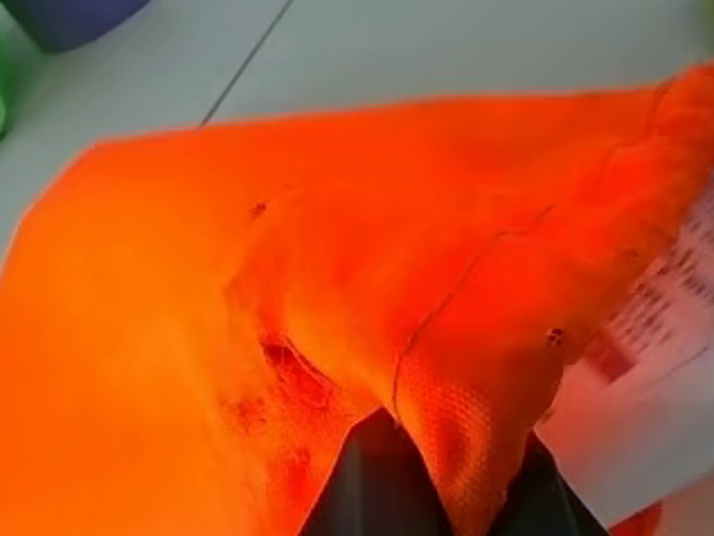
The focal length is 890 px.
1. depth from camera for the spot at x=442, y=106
0.180 m
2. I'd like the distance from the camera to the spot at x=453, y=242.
0.112 m
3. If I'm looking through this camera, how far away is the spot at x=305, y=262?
0.115 m
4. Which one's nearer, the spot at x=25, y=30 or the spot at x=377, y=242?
the spot at x=377, y=242
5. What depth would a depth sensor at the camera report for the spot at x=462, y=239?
0.113 m
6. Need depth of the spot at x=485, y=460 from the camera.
0.071 m
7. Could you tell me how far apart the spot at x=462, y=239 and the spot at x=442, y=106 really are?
0.072 m
